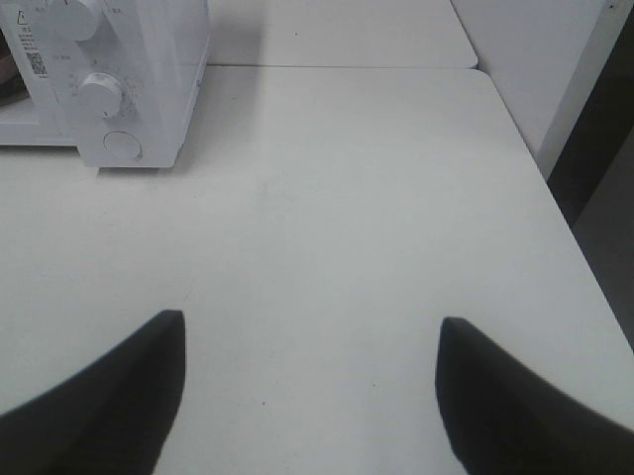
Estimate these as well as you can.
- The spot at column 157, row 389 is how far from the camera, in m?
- 0.111 m
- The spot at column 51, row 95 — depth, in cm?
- 45.5 cm
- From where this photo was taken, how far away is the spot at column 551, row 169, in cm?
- 58.9 cm
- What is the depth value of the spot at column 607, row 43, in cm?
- 47.1 cm
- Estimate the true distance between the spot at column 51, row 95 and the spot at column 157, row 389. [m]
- 0.428 m
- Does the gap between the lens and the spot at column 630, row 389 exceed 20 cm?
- yes
